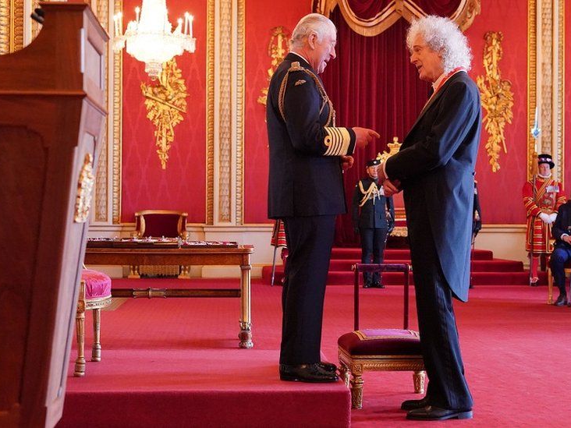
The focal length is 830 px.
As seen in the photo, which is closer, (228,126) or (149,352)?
(149,352)

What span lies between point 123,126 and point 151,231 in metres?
1.49

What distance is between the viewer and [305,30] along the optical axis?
10.2ft

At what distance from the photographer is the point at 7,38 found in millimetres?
10680

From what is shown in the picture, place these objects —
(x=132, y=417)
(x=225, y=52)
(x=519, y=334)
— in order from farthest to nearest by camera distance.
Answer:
(x=225, y=52), (x=519, y=334), (x=132, y=417)

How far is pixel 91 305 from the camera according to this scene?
392 centimetres

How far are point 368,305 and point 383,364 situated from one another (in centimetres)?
442

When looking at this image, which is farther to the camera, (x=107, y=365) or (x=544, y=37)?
(x=544, y=37)

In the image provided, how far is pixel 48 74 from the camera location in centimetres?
185

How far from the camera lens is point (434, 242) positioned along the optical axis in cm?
316

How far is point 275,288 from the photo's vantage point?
9.94 m

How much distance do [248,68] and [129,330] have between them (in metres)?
6.12

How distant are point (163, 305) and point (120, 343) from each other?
2.56 m

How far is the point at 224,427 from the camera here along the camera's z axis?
2.94 metres

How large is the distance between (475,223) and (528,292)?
1.23m

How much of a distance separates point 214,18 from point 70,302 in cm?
965

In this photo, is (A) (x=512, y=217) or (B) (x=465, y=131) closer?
(B) (x=465, y=131)

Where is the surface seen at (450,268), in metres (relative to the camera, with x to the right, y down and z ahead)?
(0.63, 0.21, 3.15)

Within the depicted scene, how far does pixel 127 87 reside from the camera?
1121 cm

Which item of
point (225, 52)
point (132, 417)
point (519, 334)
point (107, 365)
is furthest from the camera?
point (225, 52)

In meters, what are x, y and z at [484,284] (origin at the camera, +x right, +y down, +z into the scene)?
(2.52, 0.89, 10.41)

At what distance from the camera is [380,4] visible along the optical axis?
11.5 metres

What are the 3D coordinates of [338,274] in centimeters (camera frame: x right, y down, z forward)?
(66, 75, 1025)
